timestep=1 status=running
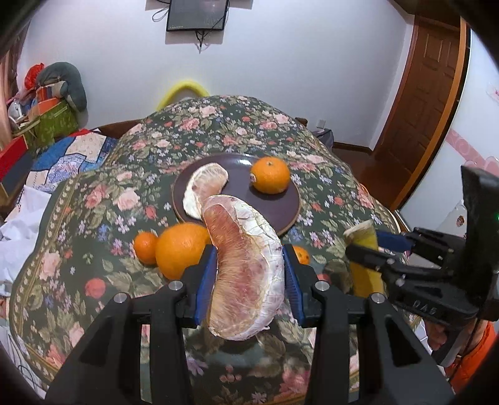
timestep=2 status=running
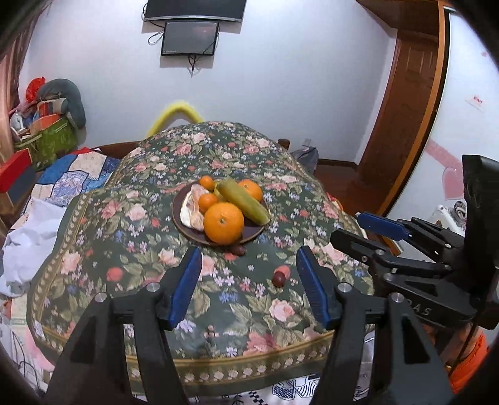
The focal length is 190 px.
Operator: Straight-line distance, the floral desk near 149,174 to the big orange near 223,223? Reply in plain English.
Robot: As the crow flies, the floral desk near 149,174 to the big orange near 223,223 is 14.5 inches.
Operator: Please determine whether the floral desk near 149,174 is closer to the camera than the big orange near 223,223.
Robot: No
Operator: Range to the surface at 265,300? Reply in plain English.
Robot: The camera is separated from the surface at 265,300 by 9.6 inches.
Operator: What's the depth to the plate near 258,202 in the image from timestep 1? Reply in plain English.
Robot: The distance from the camera to the plate near 258,202 in the image from timestep 1 is 11.7 inches.
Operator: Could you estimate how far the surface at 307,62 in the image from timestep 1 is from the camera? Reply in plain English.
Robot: The surface at 307,62 in the image from timestep 1 lies at roughly 48.1 inches from the camera.
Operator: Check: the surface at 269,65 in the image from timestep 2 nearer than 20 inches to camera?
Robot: No
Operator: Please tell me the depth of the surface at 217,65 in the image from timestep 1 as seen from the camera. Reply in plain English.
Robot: The surface at 217,65 in the image from timestep 1 appears at a camera distance of 44.8 inches.
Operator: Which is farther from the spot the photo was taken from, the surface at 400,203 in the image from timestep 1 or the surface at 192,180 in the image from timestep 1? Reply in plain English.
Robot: Given the surface at 400,203 in the image from timestep 1 and the surface at 192,180 in the image from timestep 1, the farther one from the lens is the surface at 400,203 in the image from timestep 1.
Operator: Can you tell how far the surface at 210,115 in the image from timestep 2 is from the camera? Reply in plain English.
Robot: The photo places the surface at 210,115 in the image from timestep 2 at a depth of 57.4 inches.
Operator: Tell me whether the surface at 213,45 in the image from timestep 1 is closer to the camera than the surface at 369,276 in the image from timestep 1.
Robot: No
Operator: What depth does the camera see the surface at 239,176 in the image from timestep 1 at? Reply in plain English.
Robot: The surface at 239,176 in the image from timestep 1 appears at a camera distance of 13.1 inches.
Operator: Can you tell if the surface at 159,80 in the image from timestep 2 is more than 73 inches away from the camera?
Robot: No
